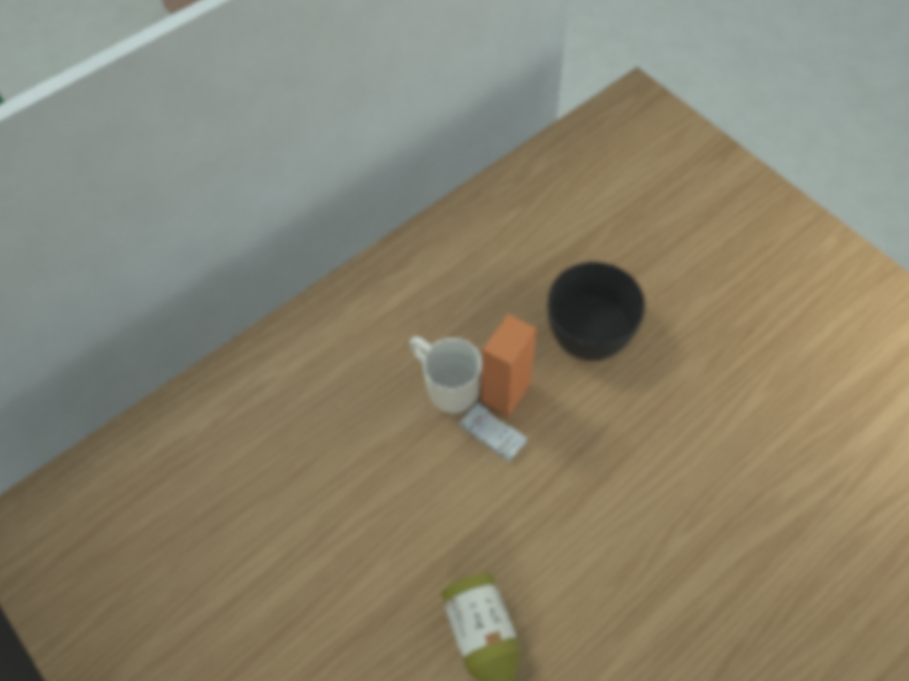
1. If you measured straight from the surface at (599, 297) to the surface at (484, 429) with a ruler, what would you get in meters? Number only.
0.257
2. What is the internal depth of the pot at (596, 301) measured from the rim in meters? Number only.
0.064
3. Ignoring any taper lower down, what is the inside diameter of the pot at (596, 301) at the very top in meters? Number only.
0.124
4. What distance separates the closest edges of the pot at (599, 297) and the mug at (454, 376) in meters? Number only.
0.108
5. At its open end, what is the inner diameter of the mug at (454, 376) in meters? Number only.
0.069
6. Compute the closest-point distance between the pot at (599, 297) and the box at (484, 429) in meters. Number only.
0.129
